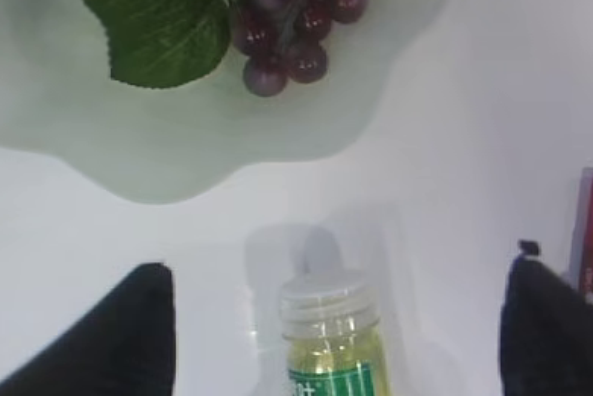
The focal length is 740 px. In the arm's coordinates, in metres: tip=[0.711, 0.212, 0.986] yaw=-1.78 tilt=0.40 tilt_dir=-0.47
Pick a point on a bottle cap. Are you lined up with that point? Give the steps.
Bottle cap: at (328, 308)
Going straight down, the gripper lands at: (279, 197)
Error right in the picture ≈ 0.019 m
Error up in the picture ≈ -0.042 m
Picture right, in the arm's axes = (cos(yaw), sin(yaw)) = (cos(-1.78), sin(-1.78)) = (-0.208, -0.978)
Picture up, in the arm's axes = (-sin(yaw), cos(yaw)) = (0.978, -0.208)
Move = error right · picture right + error up · picture up = 0.019 · (-0.208, -0.978) + (-0.042) · (0.978, -0.208) = (-0.045, -0.010) m
Goal = tip + move = (0.711, 0.212) + (-0.045, -0.010) = (0.666, 0.202) m
Distance to move = √((-0.045)² + (-0.010)²) = 0.046 m
Lined up (within 0.02 m)? 0.046 ≥ 0.02, so no
